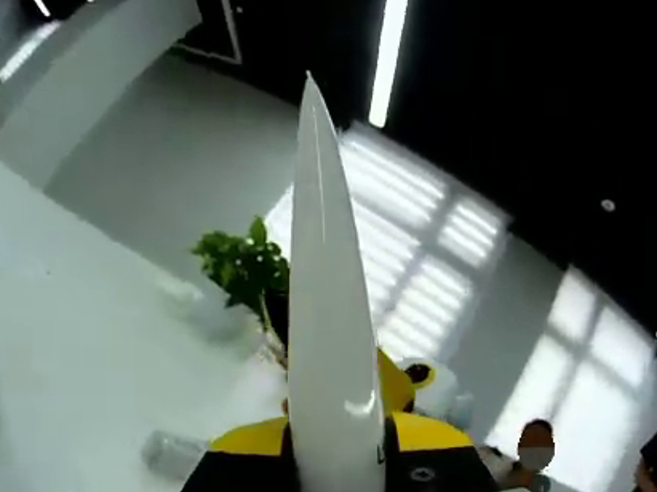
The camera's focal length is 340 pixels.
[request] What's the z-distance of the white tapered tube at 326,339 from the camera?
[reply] About 96 mm
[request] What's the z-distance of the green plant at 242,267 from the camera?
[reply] About 967 mm
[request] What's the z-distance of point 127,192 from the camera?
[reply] About 2707 mm
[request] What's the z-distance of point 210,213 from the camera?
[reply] About 2639 mm
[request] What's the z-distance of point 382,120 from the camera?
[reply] About 2506 mm
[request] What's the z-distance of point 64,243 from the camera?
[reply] About 544 mm
